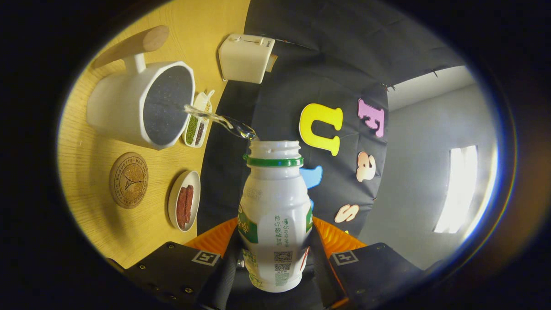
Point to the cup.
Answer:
(141,105)

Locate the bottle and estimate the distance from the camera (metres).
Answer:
[274, 216], 0.090 metres

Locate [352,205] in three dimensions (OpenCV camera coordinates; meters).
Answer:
(0.562, 0.421, 0.942)

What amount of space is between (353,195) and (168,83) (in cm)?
114.8

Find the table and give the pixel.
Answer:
[95,189]

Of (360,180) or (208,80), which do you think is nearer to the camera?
(208,80)

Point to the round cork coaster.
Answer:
[128, 180]

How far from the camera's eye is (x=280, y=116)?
816 millimetres

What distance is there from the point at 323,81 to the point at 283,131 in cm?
55.6

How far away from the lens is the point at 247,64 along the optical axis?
0.382 meters

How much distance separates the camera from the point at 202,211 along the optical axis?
690 mm

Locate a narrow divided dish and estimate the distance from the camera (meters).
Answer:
(197, 123), 0.382 meters

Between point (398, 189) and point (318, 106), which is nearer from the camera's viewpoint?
point (318, 106)

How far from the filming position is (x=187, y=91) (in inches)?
4.58

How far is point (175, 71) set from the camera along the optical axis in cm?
8.2

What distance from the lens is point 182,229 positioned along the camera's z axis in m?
0.310

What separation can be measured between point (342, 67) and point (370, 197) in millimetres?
1265

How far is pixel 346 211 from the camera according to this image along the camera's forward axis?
927 mm

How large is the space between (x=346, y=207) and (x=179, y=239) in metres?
1.016

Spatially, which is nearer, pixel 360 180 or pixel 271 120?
pixel 271 120

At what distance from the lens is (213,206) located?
27.82 inches

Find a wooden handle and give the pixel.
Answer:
[132,45]

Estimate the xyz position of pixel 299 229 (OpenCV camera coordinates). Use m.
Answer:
(0.016, 0.060, 0.092)
